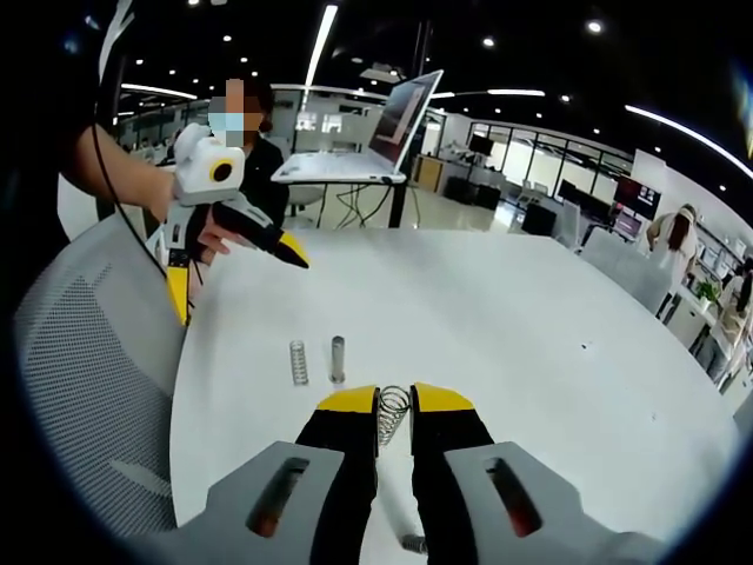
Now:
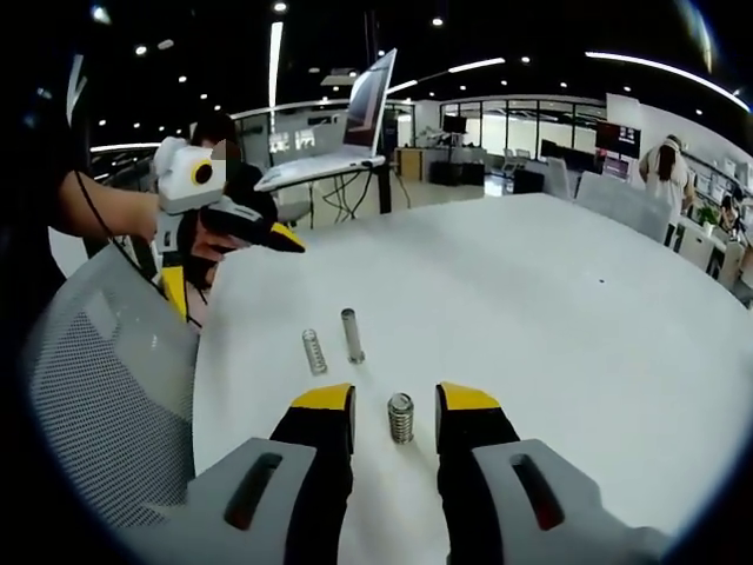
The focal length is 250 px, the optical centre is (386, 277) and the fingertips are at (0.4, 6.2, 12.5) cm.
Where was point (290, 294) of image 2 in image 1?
[285, 297]
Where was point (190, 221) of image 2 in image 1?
[200, 215]
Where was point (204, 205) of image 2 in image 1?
[217, 201]
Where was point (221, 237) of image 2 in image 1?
[229, 232]
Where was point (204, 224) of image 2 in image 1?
[214, 217]
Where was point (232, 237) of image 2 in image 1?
[240, 236]
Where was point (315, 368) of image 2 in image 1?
[297, 378]
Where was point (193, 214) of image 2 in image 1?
[205, 208]
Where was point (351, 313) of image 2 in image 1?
[341, 341]
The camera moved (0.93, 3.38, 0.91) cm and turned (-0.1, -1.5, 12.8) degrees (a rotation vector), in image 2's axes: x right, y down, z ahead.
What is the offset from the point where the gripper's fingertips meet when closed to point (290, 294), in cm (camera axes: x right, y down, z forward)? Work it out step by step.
Match in image 1: (285, 297)
Lens distortion: small
With the camera's turn undone = (285, 297) rotated by (0.1, 1.5, -12.8) degrees = (299, 317)
Shift in y = 317 - 294 = 23 px
Pixels from centre = 317 - 277 = 40 px
Depth = (focal length * move down - pixels from centre * move ahead) / shift = (250 * 3.38 - 40 * 0.91) / 23 = (845 - 36.4) / 23 = 808.6 / 23 = 35.2 cm
Right of the camera ~ -14.5 cm
Down from the camera ~ 2.5 cm
From the fingertips = (right, down, depth) - fingertips = (-14.5, 2.5, 35.2) - (0.4, 6.2, 12.5) = (-14.9, -3.7, 22.7) cm
Between the fingers? no
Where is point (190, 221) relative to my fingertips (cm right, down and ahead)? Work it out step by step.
Match in image 1: (200, 215)
Lens distortion: too large to triangulate
Estimated depth ~ 18.1 cm
Right of the camera ~ -19.1 cm
Down from the camera ~ -5.4 cm
From the fingertips = (right, down, depth) - fingertips = (-19.1, -5.4, 18.1) - (0.4, 6.2, 12.5) = (-19.5, -11.6, 5.6) cm
Between the fingers? no
